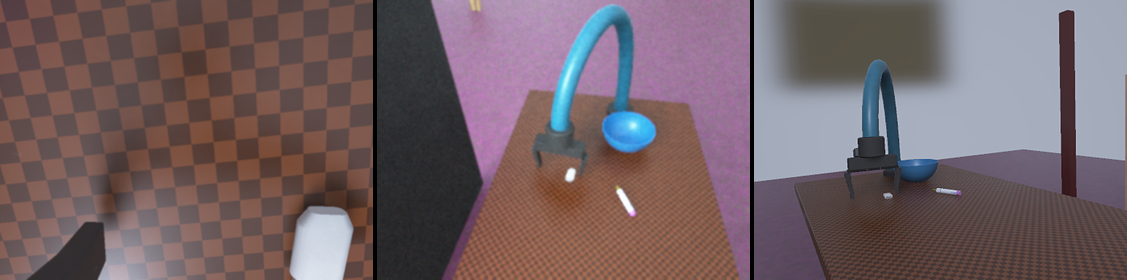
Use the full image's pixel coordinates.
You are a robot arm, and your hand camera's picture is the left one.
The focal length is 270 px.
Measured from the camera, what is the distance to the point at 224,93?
10.3 centimetres

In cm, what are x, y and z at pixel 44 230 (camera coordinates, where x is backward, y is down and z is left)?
(-11.8, 3.9, 6.1)

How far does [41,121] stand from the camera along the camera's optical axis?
4.15 inches

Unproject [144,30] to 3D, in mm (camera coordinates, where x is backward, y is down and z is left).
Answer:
(-97, -39, 15)

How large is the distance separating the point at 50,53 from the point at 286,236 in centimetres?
11.9

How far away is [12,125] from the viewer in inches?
4.17

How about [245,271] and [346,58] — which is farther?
[245,271]

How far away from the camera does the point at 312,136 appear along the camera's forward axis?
0.351 feet

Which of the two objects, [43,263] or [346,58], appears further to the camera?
[43,263]

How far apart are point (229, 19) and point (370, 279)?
127 mm

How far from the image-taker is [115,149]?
10.8 centimetres

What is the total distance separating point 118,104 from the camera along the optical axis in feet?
0.341

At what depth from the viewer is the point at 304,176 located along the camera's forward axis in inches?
4.38

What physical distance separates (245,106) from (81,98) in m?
0.062

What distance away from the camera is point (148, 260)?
122mm

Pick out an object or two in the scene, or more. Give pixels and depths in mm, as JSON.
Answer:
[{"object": "plug", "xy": [321, 244], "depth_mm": 108}]
